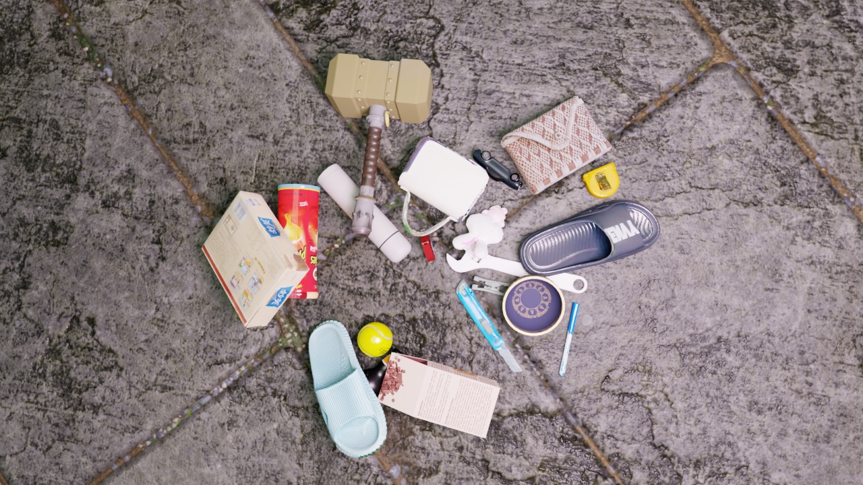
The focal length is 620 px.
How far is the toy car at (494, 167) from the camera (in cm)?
118.0
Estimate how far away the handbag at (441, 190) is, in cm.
117.3
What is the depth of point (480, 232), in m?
1.16
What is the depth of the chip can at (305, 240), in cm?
118.5
